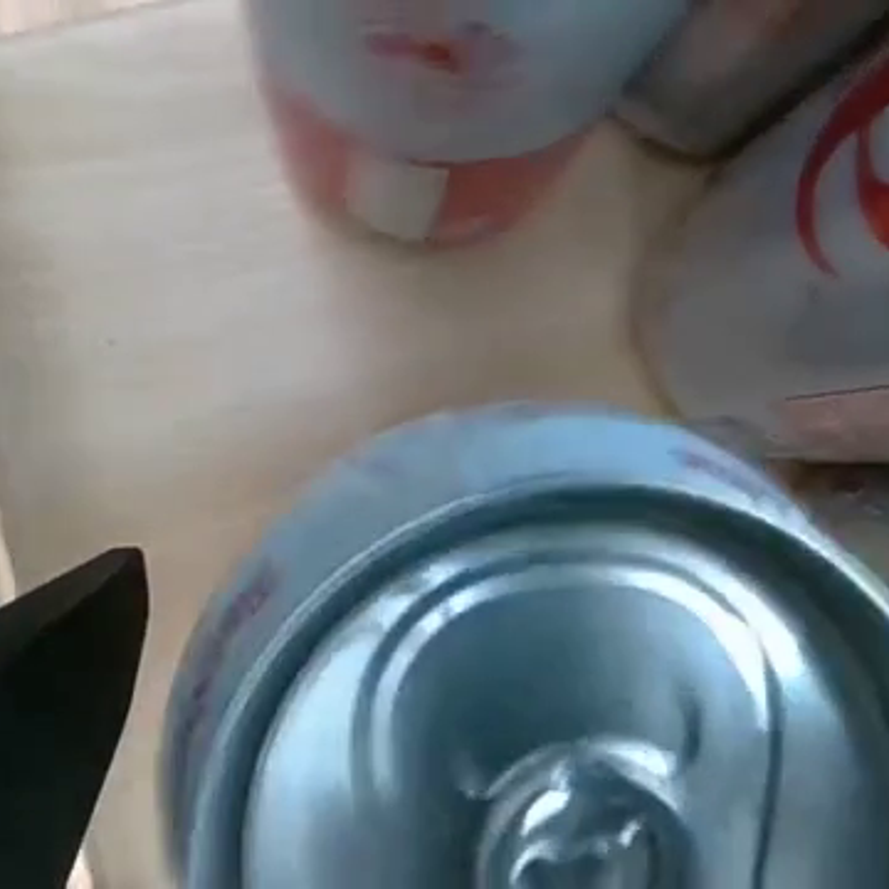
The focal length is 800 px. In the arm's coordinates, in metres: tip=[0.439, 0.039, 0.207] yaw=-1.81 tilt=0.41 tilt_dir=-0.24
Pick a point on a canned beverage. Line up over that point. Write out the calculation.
Canned beverage: at (569, 667)
Spot straight below the gripper: (463, 580)
Offset right in the image ≈ 0.003 m
Offset up in the image ≈ 0.000 m
Image right, in the arm's axes = (cos(yaw), sin(yaw)) = (cos(-1.81), sin(-1.81)) = (-0.237, -0.972)
Image up, in the arm's axes = (-sin(yaw), cos(yaw)) = (0.972, -0.237)
Move = offset right × image right + offset up × image up = 0.003 × (-0.237, -0.972) + 0.000 × (0.972, -0.237) = (-0.001, -0.003) m
Target = tip + move = (0.439, 0.039) + (-0.001, -0.003) = (0.438, 0.036) m
Distance to move = √((-0.001)² + (-0.003)²) = 0.003 m
Lined up before moving (within 0.02 m)? 0.003 < 0.02, so yes
